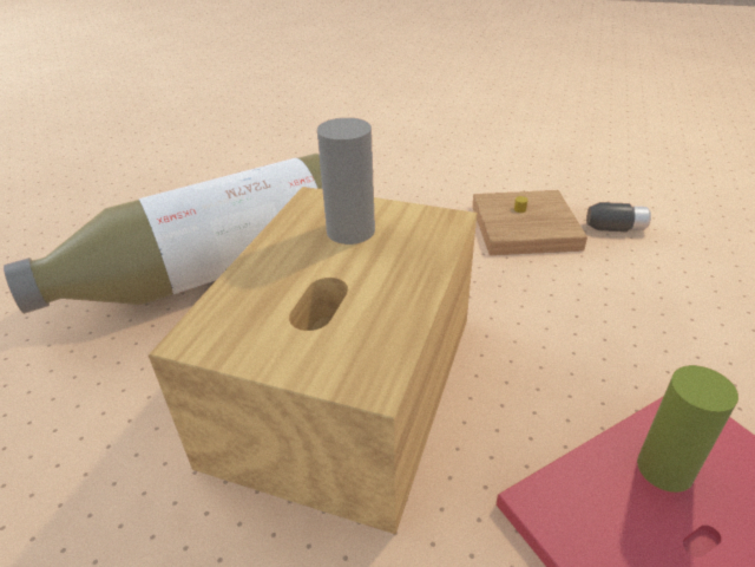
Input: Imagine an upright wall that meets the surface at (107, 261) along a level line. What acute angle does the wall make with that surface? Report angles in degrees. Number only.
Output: 28
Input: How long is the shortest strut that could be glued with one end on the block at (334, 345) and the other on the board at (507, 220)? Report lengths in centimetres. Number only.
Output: 7.1
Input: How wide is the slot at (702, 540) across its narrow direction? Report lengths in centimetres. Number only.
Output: 0.8
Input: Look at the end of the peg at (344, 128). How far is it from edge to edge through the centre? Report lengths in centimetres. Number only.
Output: 2.4
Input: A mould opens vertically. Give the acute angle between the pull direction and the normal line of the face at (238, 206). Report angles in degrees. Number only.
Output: 40
